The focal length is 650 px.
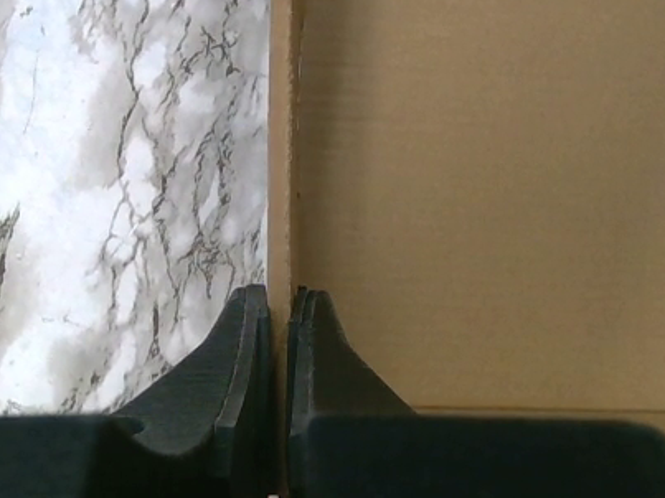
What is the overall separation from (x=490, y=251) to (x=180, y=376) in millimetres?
123

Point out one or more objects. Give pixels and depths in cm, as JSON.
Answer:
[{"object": "cardboard", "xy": [558, 117], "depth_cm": 19.4}]

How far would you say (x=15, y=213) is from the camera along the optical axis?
26.5 centimetres

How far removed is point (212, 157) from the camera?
259 mm

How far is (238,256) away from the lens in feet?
0.83

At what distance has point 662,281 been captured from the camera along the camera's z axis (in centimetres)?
19.7

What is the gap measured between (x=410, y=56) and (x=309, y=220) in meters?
0.06

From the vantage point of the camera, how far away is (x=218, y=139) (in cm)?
26.0

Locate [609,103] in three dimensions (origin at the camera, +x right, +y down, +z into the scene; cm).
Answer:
(8.3, -4.4, 19.5)

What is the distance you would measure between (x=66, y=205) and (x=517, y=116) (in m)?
0.18

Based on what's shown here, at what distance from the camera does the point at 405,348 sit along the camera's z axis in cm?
19.3

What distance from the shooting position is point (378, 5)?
18.9cm

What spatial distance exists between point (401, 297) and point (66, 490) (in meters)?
0.16

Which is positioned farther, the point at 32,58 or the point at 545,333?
the point at 32,58

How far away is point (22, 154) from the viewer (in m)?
0.27

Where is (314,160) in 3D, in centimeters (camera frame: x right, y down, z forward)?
(-0.5, -2.6, 18.9)

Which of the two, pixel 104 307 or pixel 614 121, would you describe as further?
pixel 104 307

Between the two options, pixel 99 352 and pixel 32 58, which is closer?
pixel 99 352
